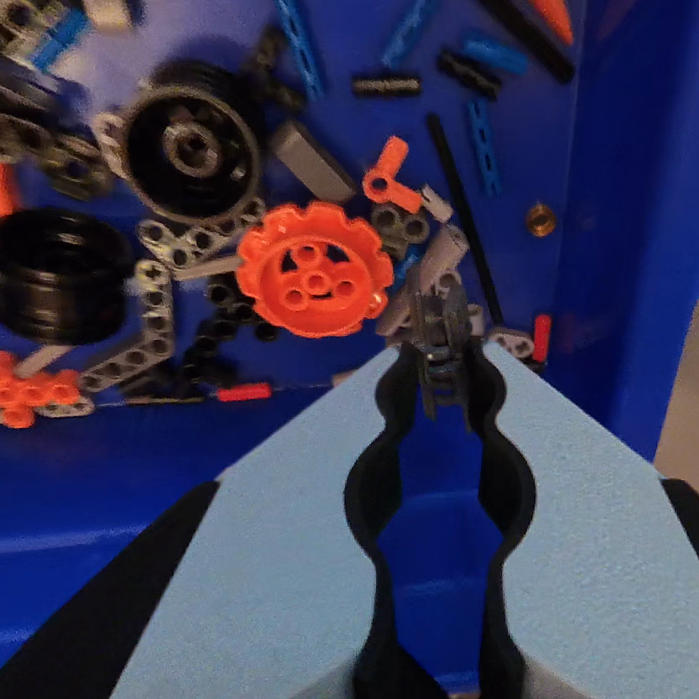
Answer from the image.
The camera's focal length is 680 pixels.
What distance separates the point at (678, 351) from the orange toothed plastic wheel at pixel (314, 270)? 9 cm.
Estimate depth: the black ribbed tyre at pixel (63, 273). 18 cm.
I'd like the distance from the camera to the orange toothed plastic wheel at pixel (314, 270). 18 cm.
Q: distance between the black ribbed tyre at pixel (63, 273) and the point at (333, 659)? 14 cm.
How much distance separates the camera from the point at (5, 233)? 17 cm.
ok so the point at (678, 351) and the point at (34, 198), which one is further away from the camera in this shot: The point at (34, 198).
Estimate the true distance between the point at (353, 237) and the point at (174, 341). 7 cm.
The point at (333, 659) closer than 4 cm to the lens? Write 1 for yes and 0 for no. 0
